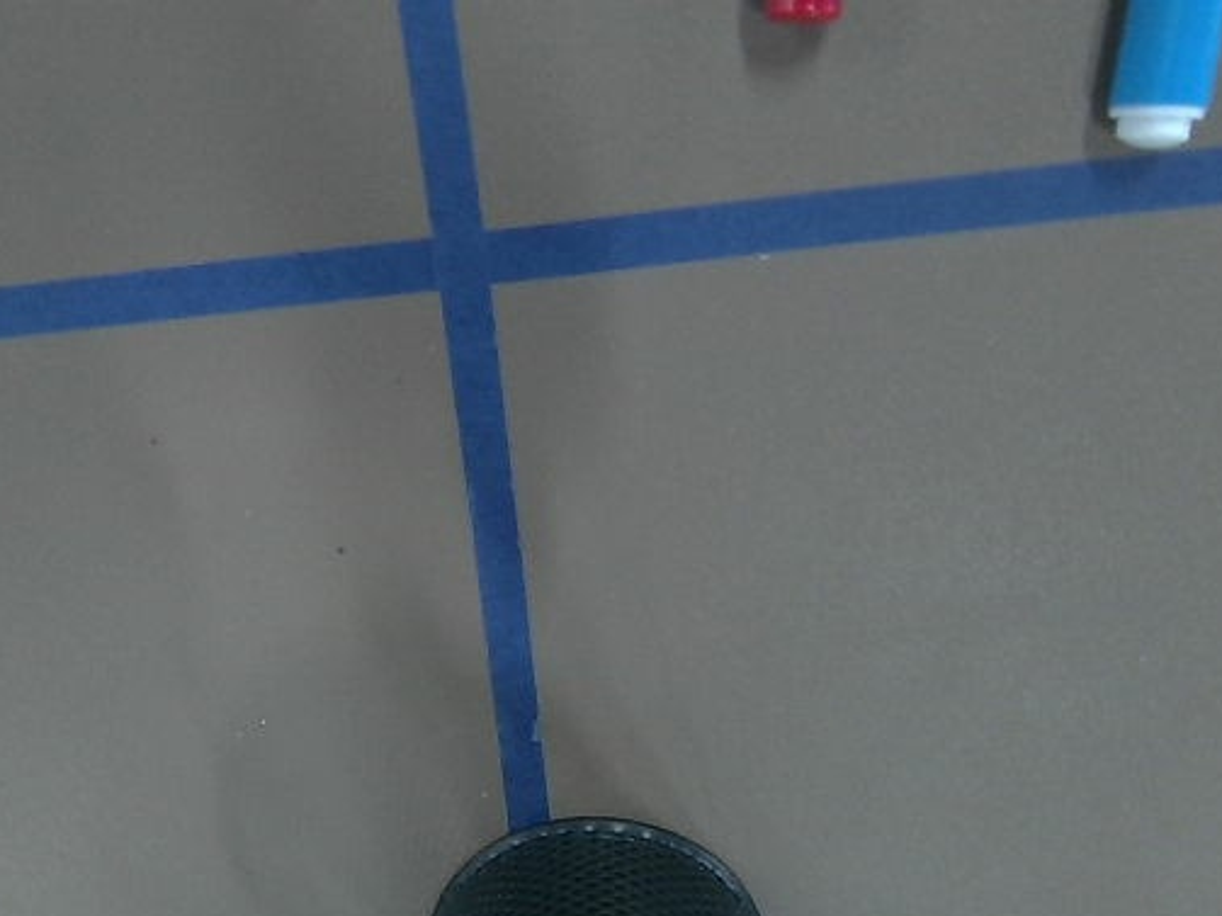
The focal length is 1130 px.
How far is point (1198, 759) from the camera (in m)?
0.243
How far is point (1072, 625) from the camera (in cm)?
23.5
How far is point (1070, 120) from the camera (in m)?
0.202
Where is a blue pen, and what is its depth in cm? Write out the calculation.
Location: (1174, 103)
Edges: (1119, 61), (1215, 80)
Size in the image = √((1215 − 1119)² + (80 − 61)²) = 98 px
Actual size ≈ 1.5 cm
Distance from the camera = focal length × actual size / size in the image = 1130 × 1.5 / 98 = 17.3 cm
